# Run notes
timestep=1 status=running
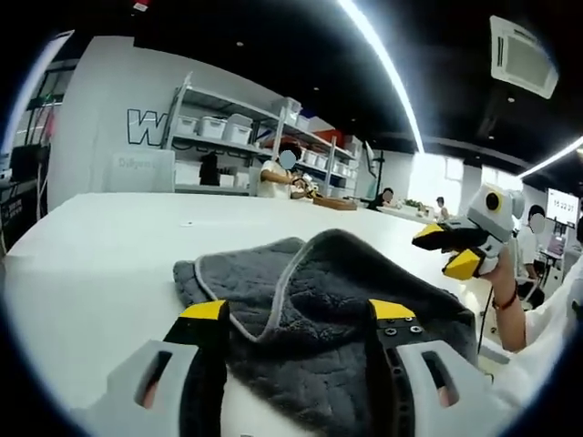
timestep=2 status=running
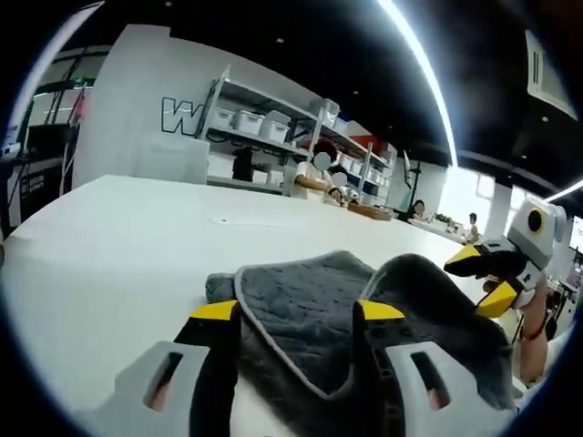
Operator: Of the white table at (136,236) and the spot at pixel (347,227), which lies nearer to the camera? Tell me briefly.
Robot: The white table at (136,236) is nearer.
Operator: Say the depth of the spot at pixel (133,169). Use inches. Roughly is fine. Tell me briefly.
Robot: 29 inches from the camera.
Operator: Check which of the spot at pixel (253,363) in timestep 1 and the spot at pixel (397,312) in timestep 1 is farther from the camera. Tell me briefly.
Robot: The spot at pixel (253,363) in timestep 1.
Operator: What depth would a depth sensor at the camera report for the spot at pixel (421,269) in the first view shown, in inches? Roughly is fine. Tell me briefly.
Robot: About 15 inches.
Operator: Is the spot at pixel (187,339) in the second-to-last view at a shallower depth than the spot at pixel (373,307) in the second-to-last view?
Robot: Yep.
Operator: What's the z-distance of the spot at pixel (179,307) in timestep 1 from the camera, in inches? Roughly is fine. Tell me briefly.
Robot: Its depth is about 7 inches.
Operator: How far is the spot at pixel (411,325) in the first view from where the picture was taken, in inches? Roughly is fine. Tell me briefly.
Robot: Around 3 inches.
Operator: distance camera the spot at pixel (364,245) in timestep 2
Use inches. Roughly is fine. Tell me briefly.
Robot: Looks like 21 inches.
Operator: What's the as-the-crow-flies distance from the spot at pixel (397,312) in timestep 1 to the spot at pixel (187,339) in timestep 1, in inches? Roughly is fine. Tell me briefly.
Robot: Straight line: 4 inches.
